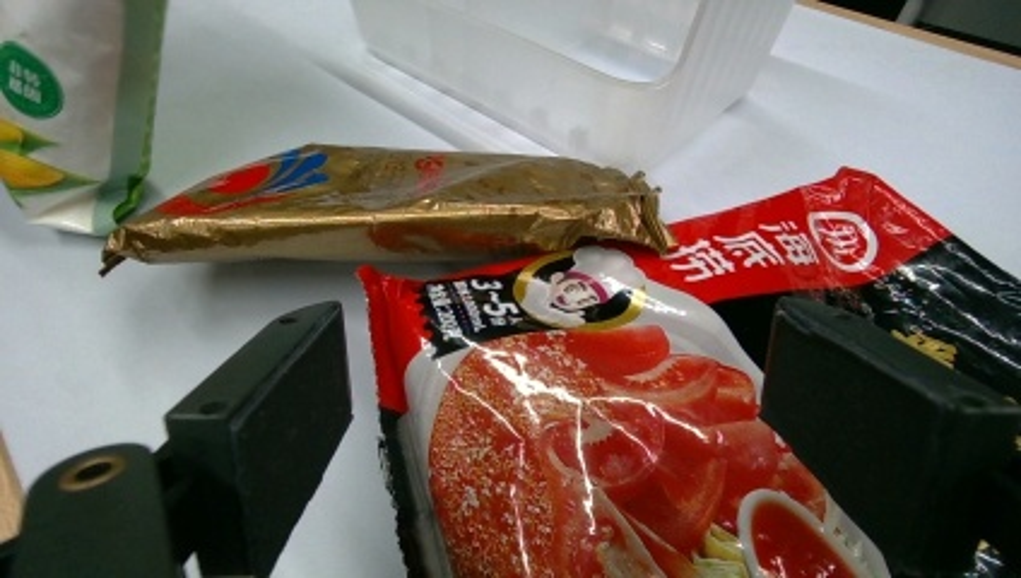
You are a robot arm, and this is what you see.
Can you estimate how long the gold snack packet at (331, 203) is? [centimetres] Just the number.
17.3
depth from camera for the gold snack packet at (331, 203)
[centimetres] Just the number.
17.2
